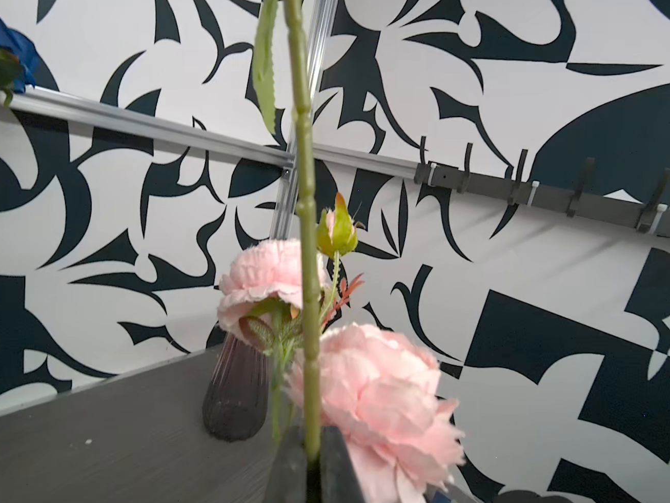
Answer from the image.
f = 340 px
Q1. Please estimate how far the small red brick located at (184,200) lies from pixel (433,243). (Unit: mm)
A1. not visible

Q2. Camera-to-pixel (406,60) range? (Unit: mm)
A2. 670

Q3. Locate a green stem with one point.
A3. (306,278)

